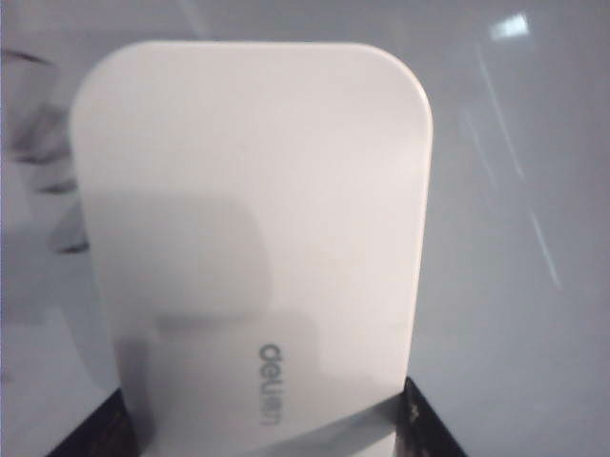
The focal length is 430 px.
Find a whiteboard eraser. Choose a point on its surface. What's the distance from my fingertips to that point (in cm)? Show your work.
Where the fingertips would meet: at (269, 395), depth ≈ 9.6 cm
Whiteboard eraser: at (253, 229), depth ≈ 8.3 cm
Forward = object depth − fingertip depth = 8.3 − 9.6 = -1.3 cm
Right of the fingertips ≈ -0.2 cm
Down from the fingertips ≈ -3.7 cm
Straight-line distance = √(forward² + right² + down²) = √((-1.3)² + (-0.2)² + (-3.7)²) = 3.9 cm
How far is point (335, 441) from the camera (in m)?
0.10
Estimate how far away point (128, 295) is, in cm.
8.4
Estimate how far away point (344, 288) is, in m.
0.09
